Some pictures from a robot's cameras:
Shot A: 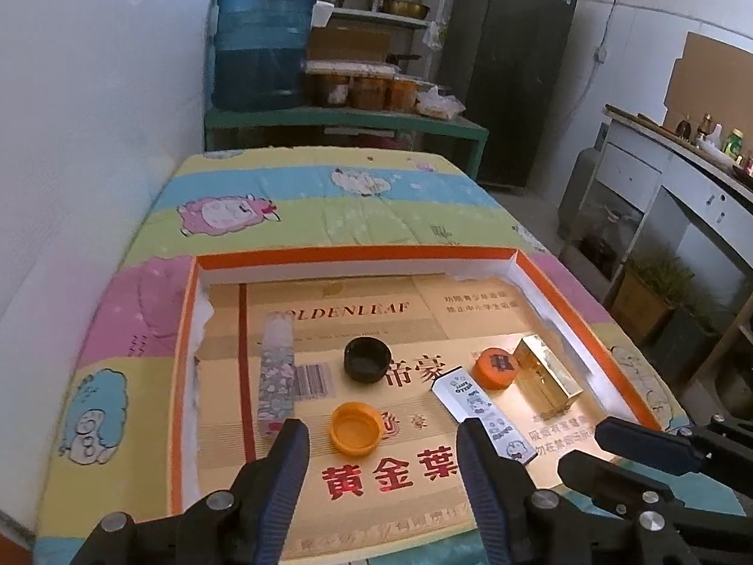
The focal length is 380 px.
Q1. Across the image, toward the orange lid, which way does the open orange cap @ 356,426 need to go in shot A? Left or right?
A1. Right.

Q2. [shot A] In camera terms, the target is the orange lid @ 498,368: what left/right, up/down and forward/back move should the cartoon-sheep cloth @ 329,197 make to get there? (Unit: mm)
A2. Right by 148 mm, down by 195 mm, back by 203 mm.

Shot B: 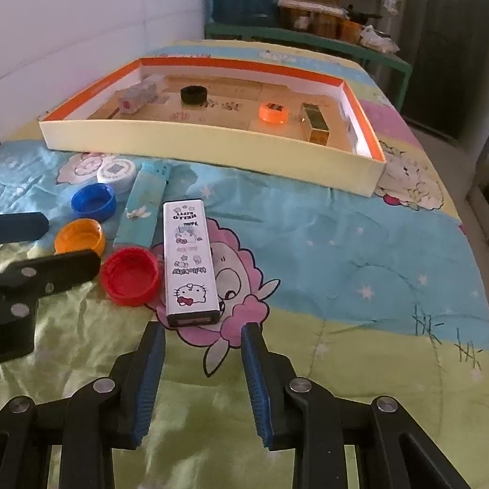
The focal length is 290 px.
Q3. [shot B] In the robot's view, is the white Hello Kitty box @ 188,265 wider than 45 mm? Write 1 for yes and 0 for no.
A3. 0

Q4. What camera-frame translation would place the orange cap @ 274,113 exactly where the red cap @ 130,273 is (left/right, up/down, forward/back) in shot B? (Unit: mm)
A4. Left by 107 mm, down by 149 mm, back by 103 mm.

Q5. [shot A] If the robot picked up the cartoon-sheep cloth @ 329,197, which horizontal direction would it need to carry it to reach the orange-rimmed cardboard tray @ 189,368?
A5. Left.

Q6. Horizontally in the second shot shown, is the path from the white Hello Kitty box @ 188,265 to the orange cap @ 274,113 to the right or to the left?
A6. Right.

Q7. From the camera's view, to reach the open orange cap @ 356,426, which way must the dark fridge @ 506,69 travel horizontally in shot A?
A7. Left.

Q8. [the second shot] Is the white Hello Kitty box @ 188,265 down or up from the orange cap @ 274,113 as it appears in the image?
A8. Down.

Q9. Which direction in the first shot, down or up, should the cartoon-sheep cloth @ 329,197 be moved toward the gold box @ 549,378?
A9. Down.

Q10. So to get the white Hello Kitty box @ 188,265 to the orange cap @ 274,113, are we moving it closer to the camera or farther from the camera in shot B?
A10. Farther.

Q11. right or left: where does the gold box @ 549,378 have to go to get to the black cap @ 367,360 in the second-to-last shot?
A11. Left.

